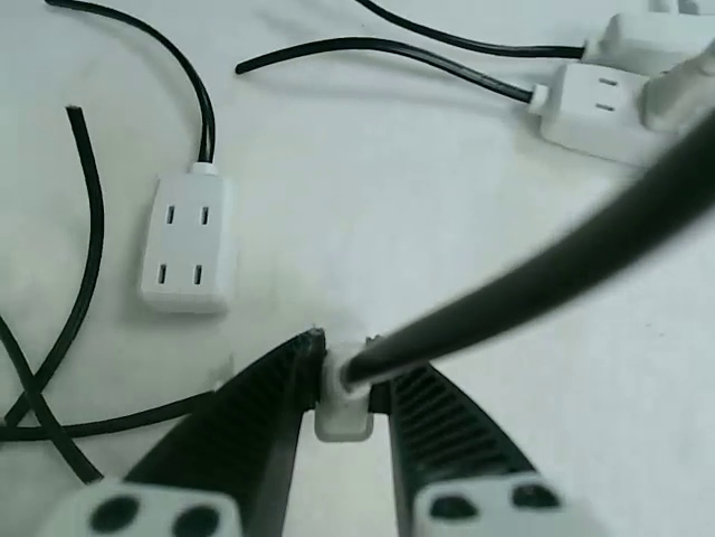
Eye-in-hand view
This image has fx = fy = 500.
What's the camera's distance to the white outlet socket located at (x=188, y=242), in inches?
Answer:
6.7 in
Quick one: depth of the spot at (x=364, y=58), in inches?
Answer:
8.5 in
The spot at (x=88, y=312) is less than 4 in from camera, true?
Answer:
no
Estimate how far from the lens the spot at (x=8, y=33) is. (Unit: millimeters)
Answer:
214 mm
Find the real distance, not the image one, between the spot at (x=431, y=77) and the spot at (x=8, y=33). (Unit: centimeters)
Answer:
18.3 cm
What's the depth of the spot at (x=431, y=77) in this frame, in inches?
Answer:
8.4 in
